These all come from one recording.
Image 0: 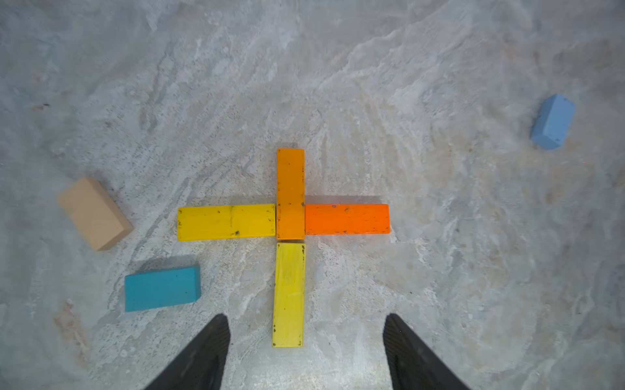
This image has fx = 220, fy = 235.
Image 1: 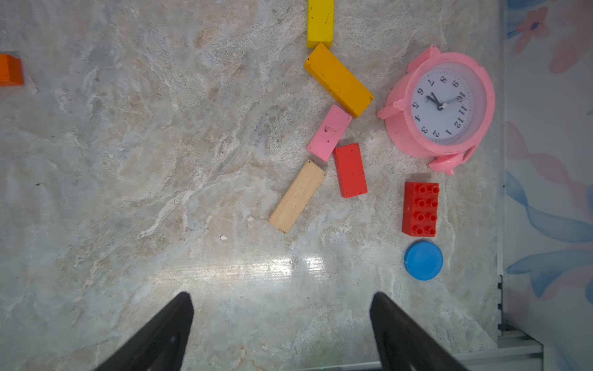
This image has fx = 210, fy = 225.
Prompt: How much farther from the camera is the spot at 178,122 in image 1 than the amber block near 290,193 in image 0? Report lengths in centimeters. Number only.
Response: 5.2

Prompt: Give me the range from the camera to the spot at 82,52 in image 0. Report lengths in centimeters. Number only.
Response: 22.3

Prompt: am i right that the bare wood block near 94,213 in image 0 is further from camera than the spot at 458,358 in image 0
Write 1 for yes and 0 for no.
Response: 0

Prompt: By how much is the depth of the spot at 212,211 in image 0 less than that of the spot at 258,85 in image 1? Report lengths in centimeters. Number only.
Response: 6.4

